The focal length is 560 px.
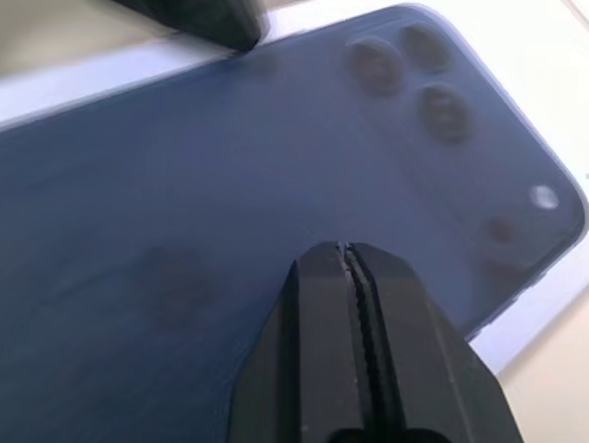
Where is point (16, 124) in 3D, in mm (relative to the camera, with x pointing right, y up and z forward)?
(-49, 17, 97)

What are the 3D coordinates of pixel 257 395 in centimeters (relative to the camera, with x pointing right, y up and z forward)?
(-0.4, -2.0, 6.4)

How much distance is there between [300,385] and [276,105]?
0.227ft

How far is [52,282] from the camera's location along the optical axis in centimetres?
8.5

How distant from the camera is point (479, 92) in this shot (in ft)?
0.51

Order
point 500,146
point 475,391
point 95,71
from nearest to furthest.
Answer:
point 475,391 < point 95,71 < point 500,146

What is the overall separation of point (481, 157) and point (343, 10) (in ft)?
0.18

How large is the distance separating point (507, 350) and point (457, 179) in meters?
0.04

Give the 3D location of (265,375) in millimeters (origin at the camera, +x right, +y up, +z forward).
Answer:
(-3, -18, 66)

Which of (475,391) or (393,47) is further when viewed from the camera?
(393,47)

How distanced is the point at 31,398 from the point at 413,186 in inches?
3.24

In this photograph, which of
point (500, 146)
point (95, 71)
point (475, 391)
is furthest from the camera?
point (500, 146)

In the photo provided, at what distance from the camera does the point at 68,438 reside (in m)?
0.08

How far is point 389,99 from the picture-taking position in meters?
0.13

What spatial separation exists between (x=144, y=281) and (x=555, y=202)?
0.10 meters

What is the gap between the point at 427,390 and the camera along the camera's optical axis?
61 millimetres

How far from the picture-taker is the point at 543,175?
14.2 cm

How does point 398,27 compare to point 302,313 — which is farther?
point 398,27

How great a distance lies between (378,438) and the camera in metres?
0.06

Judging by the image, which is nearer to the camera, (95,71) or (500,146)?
(95,71)

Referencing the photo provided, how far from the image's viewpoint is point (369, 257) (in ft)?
0.27

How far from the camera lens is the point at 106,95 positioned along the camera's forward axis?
0.339ft
